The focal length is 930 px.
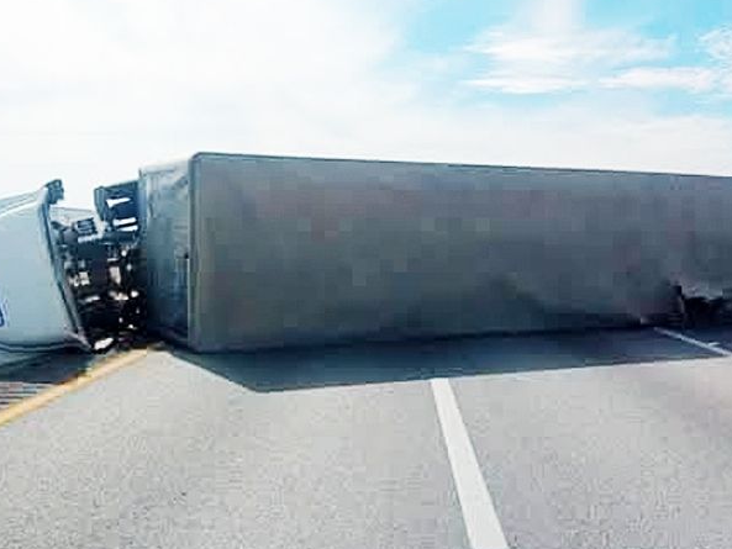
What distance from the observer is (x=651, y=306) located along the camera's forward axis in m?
12.8

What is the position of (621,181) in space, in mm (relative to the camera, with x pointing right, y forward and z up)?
(3446, 12747, 1251)

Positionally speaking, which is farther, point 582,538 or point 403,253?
point 403,253

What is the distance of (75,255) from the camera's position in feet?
37.5

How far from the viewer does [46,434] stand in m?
6.41

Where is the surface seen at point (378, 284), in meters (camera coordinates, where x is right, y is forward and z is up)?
(0.15, 11.24, -0.12)

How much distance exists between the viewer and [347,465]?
18.5ft

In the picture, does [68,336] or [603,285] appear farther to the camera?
[603,285]

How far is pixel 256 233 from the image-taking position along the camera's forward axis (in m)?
10.6

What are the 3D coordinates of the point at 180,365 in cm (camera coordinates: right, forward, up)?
(-194, 966, -96)

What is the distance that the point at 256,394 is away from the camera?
26.6 feet

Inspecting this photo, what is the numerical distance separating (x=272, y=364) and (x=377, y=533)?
5481 mm

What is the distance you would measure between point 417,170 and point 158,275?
3499 mm

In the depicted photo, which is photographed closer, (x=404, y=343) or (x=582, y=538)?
(x=582, y=538)

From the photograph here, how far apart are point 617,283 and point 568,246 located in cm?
90

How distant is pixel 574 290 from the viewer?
40.4 feet

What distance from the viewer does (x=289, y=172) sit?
1083 centimetres

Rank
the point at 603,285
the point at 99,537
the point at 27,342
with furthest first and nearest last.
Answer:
1. the point at 603,285
2. the point at 27,342
3. the point at 99,537

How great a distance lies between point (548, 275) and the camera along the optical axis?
12172mm

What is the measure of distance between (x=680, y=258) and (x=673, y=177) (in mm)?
1151

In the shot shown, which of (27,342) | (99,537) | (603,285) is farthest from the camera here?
(603,285)

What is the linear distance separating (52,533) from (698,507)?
10.6ft

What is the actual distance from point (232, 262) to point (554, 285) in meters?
4.31
